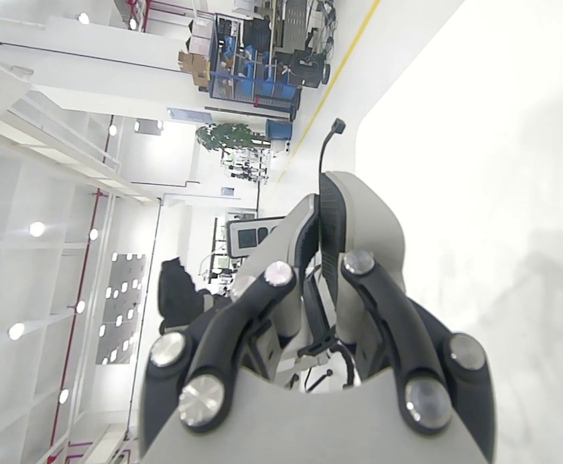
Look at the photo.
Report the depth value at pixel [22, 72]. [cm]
It's roughly 435.4 cm from the lens.
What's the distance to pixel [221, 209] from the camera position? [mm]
The depth is 7351 mm.
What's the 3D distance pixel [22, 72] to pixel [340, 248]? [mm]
Around 5982 mm, point to point.
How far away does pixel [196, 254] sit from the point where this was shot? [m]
It's 7.337 m away.
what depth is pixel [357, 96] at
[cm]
238.0 cm or so.
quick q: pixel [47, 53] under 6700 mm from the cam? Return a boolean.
True
